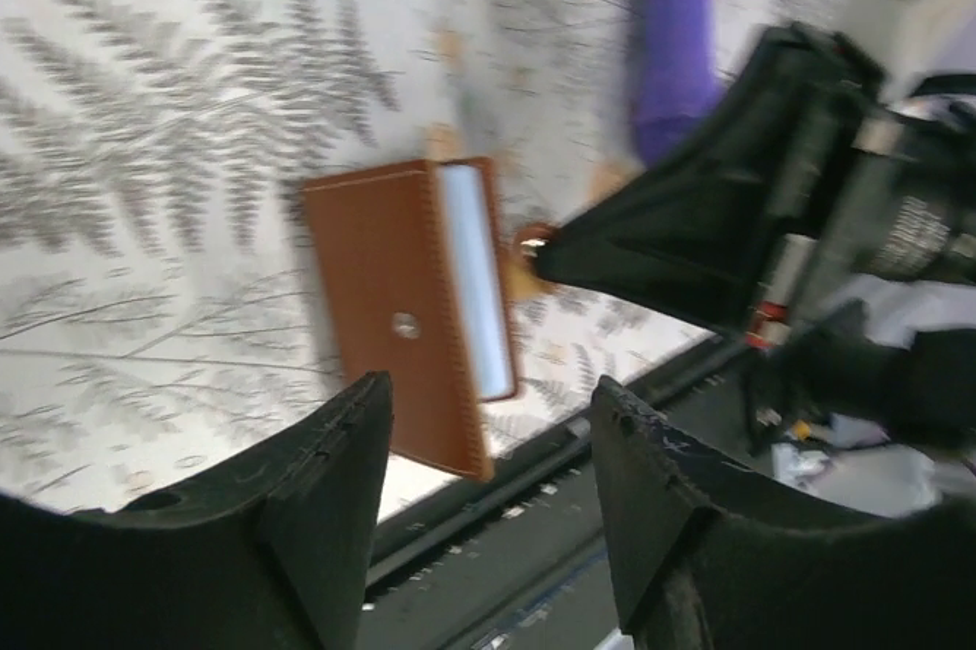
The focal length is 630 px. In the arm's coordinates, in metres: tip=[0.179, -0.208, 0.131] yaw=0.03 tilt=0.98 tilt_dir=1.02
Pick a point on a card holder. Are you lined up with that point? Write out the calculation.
Card holder: pixel (401, 218)
Going straight down, the gripper lands at: (292, 328)
Error right in the image ~ 0.015 m
Error up in the image ~ 0.042 m
Image right, in the arm's axes = (cos(yaw), sin(yaw)) = (cos(0.03), sin(0.03)) = (1.000, 0.030)
Image up, in the arm's axes = (-sin(yaw), cos(yaw)) = (-0.030, 1.000)
Move = error right * image right + error up * image up = 0.015 * (1.000, 0.030) + 0.042 * (-0.030, 1.000) = (0.014, 0.042) m
New position = tip + move = (0.179, -0.208) + (0.014, 0.042) = (0.193, -0.166) m
Length of the move = sqrt(0.014**2 + 0.042**2) = 0.044 m
Lined up (within 0.02 m)? 0.044 >= 0.02, so no
